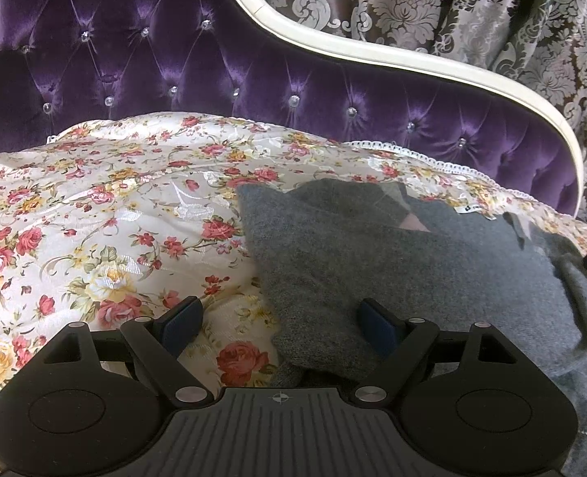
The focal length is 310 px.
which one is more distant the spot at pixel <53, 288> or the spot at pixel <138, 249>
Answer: spot at pixel <138, 249>
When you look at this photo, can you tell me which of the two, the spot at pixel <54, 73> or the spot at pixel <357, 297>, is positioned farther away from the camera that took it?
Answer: spot at pixel <54, 73>
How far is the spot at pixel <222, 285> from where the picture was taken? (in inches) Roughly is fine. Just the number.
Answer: 6
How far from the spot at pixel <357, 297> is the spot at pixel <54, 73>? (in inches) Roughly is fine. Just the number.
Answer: 19
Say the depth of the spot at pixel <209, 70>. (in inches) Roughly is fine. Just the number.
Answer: 15
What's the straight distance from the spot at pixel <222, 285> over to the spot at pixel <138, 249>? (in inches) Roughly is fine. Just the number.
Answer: 2
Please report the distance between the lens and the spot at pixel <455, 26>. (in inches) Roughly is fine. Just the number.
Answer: 14
